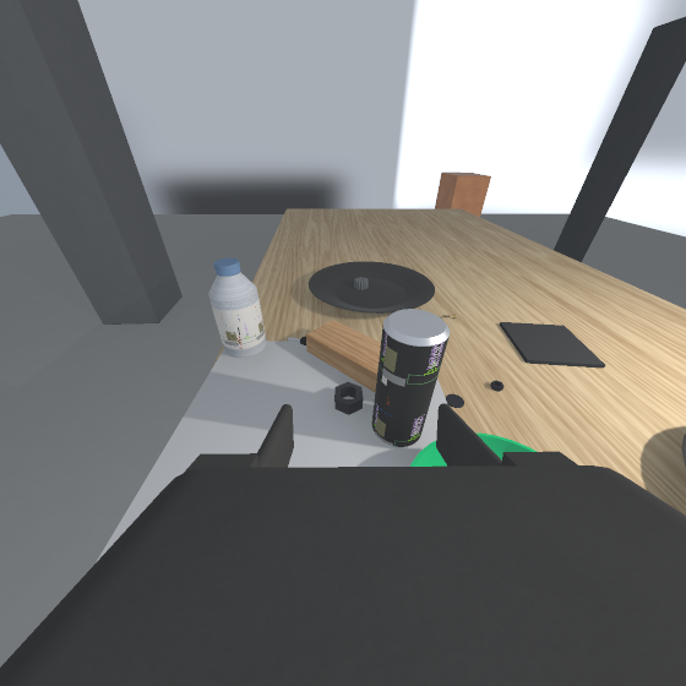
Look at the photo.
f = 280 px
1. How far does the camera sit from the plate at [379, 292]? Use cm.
I'd say 57.6 cm.
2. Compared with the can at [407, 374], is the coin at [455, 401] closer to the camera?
No.
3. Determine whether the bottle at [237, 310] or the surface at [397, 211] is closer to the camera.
Pretty sure it's the bottle at [237, 310].
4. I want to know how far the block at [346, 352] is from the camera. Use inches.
14.2 in.
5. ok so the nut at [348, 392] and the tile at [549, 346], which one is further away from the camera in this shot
That would be the tile.
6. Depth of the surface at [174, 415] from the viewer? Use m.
Roughly 1.101 m.
